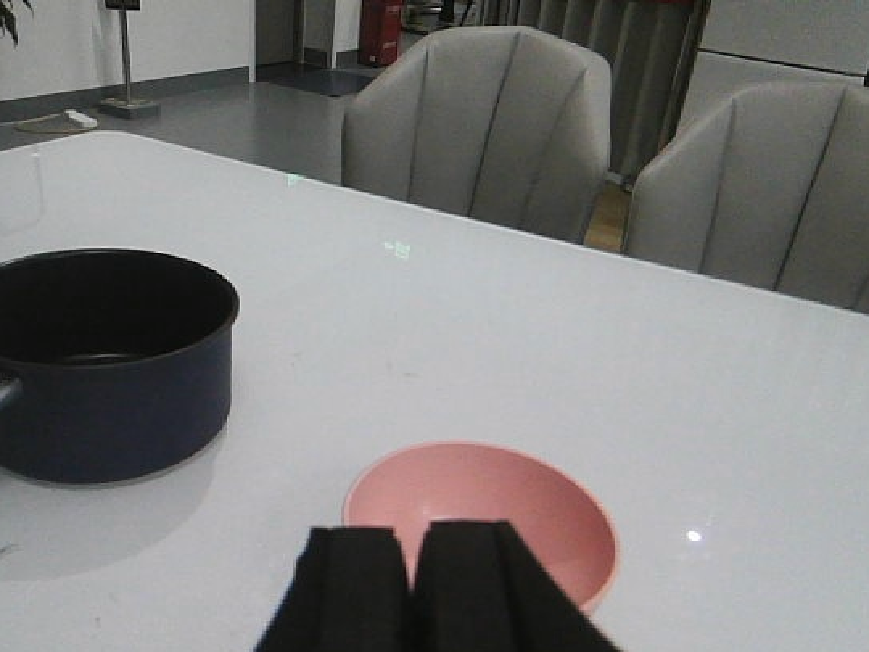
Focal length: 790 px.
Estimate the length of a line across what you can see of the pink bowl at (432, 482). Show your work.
True span ~ 13.5 cm
Opposite edges: (349, 489), (615, 545)
Span in pixels = sqrt((615 - 349)**2 + (545 - 489)**2) = 272 px
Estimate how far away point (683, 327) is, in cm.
75.3
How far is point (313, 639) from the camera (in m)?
0.085
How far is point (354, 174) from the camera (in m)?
1.430
